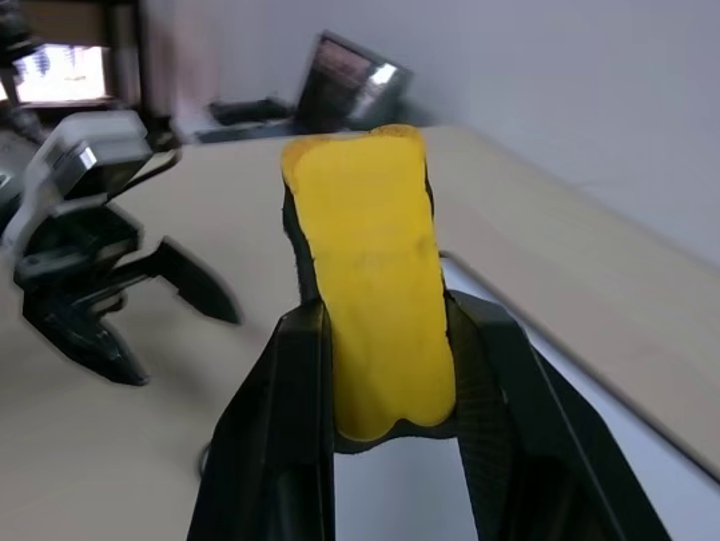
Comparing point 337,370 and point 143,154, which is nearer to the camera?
point 337,370

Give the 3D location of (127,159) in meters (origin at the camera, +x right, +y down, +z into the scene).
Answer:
(-0.116, -0.056, 0.257)

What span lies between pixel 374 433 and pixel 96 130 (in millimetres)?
231

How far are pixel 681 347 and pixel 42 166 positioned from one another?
19.48 inches

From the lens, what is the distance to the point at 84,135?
245mm

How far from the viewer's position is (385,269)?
9.0 centimetres

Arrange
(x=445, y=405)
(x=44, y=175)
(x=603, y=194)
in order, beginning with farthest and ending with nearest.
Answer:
(x=603, y=194)
(x=44, y=175)
(x=445, y=405)

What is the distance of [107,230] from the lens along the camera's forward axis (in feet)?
0.94

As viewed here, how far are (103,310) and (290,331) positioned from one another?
267 millimetres

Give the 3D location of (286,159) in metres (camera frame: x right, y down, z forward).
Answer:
(-0.014, -0.021, 0.098)

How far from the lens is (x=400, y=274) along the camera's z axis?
0.09m

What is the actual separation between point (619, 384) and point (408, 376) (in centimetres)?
38.3

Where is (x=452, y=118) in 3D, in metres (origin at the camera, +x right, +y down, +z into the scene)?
(0.151, -0.252, 0.876)

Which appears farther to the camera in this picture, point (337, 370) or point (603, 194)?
point (603, 194)

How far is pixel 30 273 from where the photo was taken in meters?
0.26

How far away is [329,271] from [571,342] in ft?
1.34

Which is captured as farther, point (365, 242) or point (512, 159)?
point (512, 159)

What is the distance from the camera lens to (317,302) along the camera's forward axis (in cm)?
9.0

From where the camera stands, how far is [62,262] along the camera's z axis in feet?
0.88

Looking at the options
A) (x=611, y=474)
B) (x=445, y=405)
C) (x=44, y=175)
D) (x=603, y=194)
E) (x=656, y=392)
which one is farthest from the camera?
(x=603, y=194)

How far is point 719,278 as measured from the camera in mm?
569

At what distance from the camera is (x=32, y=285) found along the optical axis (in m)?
0.26

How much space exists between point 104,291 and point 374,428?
0.26 metres
